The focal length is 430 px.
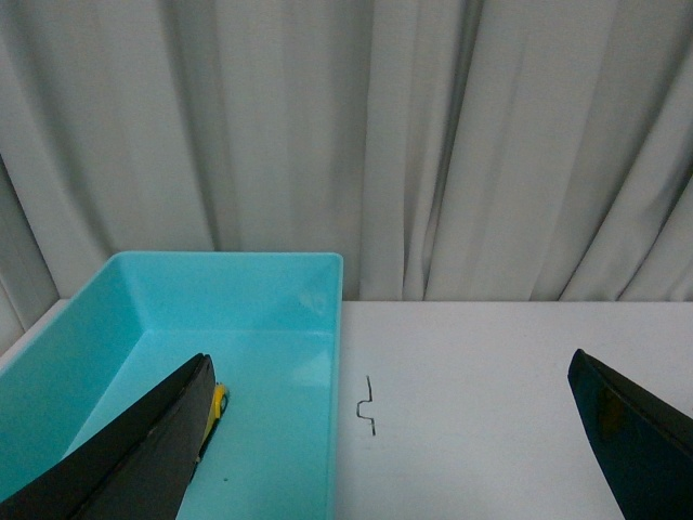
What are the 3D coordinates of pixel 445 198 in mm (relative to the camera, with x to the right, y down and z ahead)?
(108, -73, 470)

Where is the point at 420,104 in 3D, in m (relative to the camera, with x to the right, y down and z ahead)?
(0.071, -0.153, 0.409)

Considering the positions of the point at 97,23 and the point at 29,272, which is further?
the point at 29,272

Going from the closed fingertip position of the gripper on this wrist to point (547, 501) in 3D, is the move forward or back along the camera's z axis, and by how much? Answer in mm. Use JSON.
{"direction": "forward", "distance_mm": 233}

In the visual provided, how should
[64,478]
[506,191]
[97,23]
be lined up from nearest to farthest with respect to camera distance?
[64,478], [97,23], [506,191]

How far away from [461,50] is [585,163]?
7.16 inches

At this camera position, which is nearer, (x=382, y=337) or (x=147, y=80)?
(x=147, y=80)

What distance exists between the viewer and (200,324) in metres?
0.496

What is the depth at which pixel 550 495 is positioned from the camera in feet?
1.108

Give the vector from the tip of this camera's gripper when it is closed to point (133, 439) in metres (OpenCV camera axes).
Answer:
(-0.044, 0.007, -0.031)

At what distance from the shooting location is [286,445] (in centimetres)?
36.8

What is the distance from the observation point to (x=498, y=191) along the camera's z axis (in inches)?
17.84

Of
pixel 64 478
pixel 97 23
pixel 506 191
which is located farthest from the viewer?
pixel 506 191

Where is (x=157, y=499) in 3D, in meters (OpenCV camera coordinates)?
(-0.034, 0.042, 0.076)

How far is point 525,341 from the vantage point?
0.491m

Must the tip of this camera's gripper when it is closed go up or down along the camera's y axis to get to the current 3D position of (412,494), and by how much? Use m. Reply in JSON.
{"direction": "down", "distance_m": 0.158}

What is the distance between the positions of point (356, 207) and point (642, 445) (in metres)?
0.424

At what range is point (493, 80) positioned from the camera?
387 mm

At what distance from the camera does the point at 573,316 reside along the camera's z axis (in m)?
0.531

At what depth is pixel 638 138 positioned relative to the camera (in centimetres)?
44.0

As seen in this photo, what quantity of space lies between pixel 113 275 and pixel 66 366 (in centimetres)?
10.6

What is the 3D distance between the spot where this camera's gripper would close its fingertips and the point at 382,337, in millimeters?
399

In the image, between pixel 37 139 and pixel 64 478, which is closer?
pixel 64 478

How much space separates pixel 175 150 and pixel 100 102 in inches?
3.28

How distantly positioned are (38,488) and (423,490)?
332 millimetres

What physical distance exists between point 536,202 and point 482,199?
57 mm

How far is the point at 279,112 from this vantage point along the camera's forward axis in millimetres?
414
